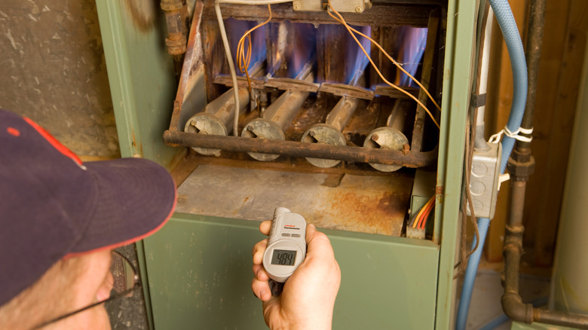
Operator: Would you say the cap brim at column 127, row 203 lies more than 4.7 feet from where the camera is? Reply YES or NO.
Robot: NO.
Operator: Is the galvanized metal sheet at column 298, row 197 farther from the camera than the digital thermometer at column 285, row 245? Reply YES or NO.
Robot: YES.
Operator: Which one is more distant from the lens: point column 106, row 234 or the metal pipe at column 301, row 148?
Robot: The metal pipe at column 301, row 148.
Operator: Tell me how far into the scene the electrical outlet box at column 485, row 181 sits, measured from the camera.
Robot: 4.2 feet.
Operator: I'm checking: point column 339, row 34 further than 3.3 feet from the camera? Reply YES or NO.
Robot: YES.
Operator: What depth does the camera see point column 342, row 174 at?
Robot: 4.8 feet.
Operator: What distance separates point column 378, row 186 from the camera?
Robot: 4.7 feet.
